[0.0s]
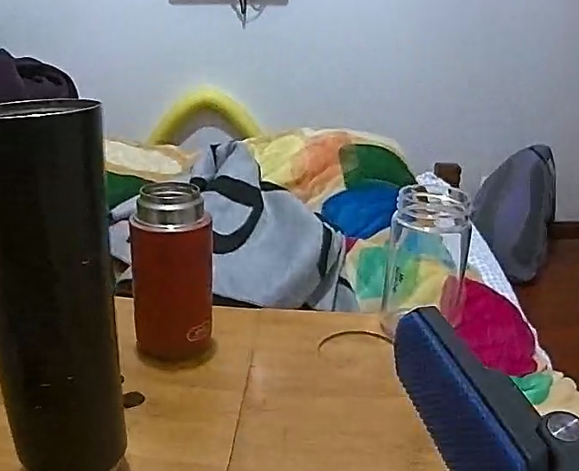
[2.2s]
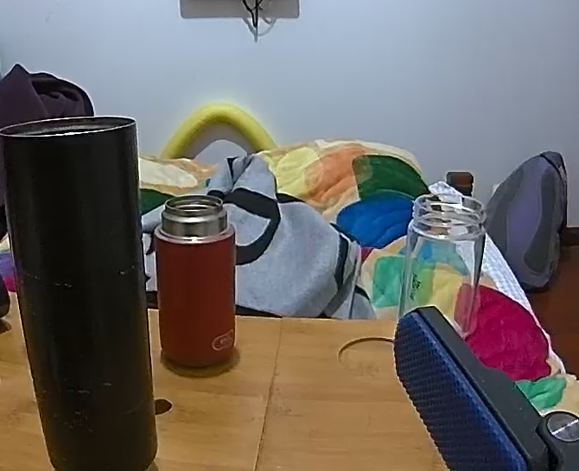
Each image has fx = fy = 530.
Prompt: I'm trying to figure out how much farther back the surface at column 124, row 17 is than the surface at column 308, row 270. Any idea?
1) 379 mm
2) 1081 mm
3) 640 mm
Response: 2

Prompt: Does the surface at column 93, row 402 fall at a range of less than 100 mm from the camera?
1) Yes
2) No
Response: 2

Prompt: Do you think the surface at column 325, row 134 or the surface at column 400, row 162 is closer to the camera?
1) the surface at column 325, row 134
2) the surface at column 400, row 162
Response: 2

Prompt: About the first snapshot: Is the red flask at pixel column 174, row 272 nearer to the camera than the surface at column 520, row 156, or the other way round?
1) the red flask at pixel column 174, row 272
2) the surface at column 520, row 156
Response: 1

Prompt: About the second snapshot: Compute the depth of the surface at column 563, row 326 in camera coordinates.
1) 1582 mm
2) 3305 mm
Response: 1

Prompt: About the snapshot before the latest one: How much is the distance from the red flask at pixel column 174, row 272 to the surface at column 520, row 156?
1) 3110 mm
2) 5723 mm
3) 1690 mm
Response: 3

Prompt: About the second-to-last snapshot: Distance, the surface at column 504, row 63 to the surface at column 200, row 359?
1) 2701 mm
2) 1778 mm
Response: 2

